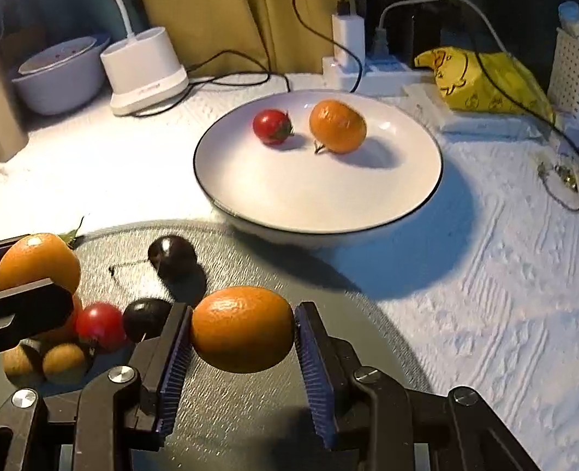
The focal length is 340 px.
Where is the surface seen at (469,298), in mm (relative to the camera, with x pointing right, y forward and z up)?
(106, 174, -36)

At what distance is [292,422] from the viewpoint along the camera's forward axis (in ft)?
0.439

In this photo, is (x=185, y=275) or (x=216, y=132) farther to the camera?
(x=216, y=132)

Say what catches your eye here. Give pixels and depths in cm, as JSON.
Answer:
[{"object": "white plate", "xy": [318, 205], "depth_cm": 22.2}, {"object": "orange", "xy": [338, 127], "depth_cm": 23.3}, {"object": "red tomato", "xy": [100, 325], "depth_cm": 14.1}, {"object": "yellow bag", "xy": [482, 82], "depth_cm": 24.8}, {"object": "bowl", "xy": [57, 76], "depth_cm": 30.0}]

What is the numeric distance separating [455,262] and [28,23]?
0.646 m

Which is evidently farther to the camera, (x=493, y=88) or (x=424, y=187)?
(x=493, y=88)

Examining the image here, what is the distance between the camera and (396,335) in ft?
0.527

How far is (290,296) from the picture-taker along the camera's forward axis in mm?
179

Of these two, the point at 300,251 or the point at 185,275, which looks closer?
the point at 185,275

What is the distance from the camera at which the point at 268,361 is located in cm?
10.8

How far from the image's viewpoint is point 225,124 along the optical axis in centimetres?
26.3

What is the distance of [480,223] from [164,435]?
225 mm

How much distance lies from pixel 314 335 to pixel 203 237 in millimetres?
131

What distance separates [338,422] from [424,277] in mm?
135

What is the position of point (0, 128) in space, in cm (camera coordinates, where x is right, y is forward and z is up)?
(-33.5, 27.2, 12.5)

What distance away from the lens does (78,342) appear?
140mm

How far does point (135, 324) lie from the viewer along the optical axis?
0.145 m

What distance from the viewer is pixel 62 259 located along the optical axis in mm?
103
